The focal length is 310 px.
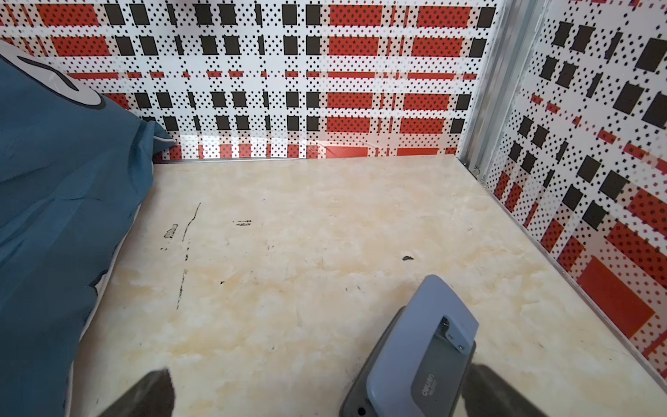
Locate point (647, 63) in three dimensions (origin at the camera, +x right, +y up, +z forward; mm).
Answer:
(269, 115, 292)

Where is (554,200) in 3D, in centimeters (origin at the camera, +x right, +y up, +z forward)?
(26.0, 0.7, 38.6)

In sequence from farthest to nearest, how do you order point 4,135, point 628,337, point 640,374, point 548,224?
point 548,224 → point 628,337 → point 640,374 → point 4,135

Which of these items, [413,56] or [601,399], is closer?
[601,399]

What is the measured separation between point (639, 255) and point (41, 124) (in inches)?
20.51

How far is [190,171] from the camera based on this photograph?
438 mm

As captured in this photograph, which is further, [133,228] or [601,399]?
[133,228]

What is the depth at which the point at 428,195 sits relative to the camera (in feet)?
1.346

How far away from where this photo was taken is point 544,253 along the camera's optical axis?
331 millimetres

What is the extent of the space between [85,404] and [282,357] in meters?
0.128

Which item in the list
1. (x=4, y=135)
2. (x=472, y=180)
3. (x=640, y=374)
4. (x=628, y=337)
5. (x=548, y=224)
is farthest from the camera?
(x=472, y=180)

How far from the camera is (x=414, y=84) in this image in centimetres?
46.0

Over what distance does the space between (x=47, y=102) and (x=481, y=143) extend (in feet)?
1.754

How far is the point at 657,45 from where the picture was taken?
28.4 centimetres

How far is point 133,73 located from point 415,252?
16.87 inches

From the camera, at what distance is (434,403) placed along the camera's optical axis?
0.179 metres

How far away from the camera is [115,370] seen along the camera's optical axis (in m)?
0.195

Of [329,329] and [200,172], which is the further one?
[200,172]

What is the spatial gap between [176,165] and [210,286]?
0.859 ft

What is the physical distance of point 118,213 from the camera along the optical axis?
257 millimetres

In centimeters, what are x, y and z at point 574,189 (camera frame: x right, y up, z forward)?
(26.4, 1.8, 36.1)

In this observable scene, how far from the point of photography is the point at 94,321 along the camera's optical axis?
224 mm

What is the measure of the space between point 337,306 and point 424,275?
9.0cm
